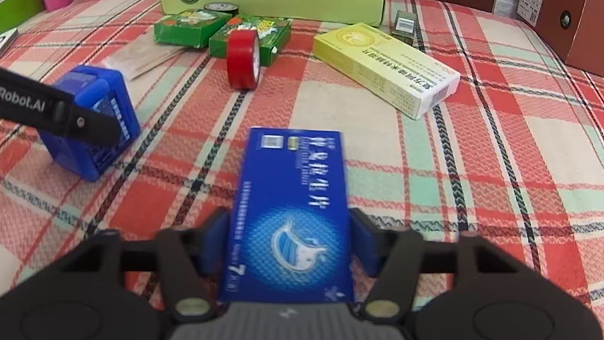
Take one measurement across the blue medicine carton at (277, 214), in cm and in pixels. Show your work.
Real span ≈ 4.9 cm
Opposite edges: (232, 214), (348, 216)
Apparent span = √((348 − 232)² + (216 − 214)²) = 116 px
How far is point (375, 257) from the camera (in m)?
0.093
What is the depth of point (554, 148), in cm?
20.1
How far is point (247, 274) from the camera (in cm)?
11.2
